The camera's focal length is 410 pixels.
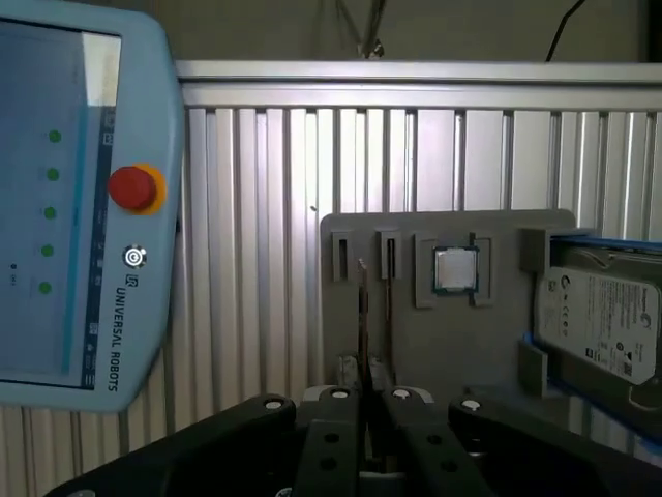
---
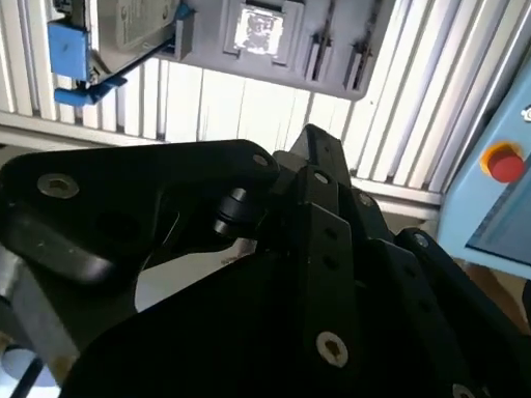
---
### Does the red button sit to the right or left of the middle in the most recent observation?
right

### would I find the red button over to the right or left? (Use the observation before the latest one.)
left

